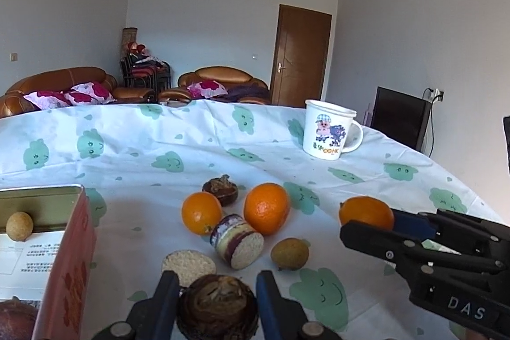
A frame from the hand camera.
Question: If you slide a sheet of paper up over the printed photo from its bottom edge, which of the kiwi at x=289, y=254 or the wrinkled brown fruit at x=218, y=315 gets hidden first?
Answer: the wrinkled brown fruit

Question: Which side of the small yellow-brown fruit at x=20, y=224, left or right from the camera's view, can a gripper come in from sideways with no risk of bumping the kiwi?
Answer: left

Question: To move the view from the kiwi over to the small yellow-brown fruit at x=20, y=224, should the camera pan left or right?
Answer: left

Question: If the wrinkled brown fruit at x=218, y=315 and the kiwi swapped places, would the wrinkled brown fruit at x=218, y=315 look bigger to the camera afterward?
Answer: no

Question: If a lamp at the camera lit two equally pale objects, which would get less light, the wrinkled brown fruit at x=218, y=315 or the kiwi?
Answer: the kiwi

